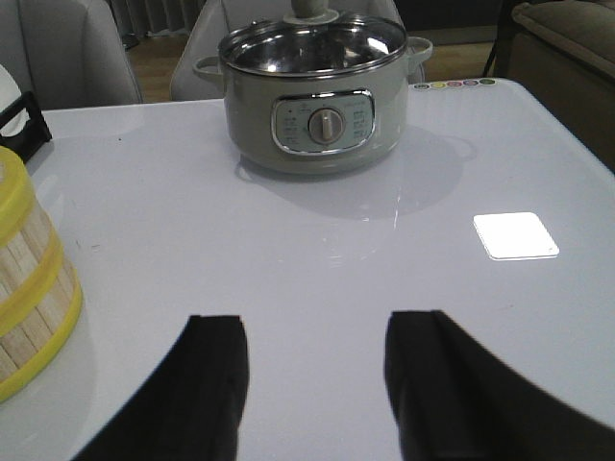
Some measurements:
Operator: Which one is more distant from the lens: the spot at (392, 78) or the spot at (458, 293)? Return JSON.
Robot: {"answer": "spot at (392, 78)"}
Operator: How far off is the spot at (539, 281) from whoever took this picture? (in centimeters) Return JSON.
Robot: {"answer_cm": 44.2}
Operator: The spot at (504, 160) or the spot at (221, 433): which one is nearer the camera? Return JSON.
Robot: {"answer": "spot at (221, 433)"}
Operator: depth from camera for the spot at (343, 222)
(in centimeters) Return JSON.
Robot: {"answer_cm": 52.8}
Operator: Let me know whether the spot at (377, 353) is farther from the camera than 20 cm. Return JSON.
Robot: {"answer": true}
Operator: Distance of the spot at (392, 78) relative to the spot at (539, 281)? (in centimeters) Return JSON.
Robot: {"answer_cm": 27.6}
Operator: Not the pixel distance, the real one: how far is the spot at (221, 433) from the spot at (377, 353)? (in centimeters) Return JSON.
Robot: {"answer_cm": 31.4}
